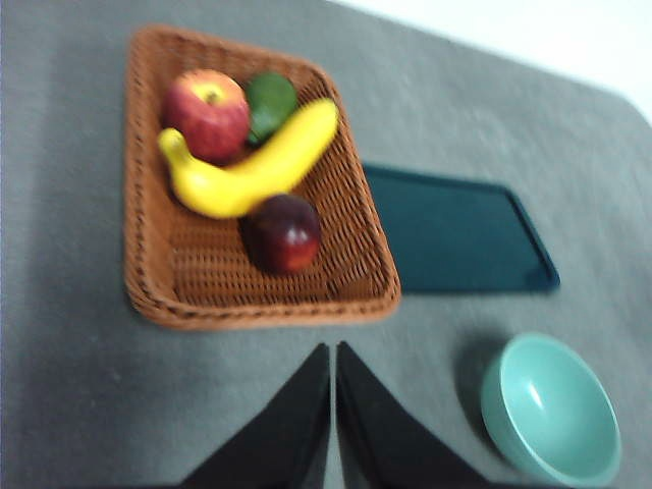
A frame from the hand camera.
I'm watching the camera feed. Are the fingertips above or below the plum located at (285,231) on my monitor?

below

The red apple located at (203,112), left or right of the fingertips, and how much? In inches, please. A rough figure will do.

left: 4 in

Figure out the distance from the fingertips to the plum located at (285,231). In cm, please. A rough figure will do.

22 cm

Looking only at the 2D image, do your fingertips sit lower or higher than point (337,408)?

higher

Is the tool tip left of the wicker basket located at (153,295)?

no

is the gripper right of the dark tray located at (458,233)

no

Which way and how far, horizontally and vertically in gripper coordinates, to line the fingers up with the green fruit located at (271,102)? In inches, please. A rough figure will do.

left: 2 in / up: 2 in

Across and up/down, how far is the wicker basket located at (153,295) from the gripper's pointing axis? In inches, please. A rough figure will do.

left: 4 in / down: 2 in

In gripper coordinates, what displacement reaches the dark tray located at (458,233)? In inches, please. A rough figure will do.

right: 6 in / down: 4 in / forward: 15 in

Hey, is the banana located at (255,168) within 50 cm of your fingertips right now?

yes

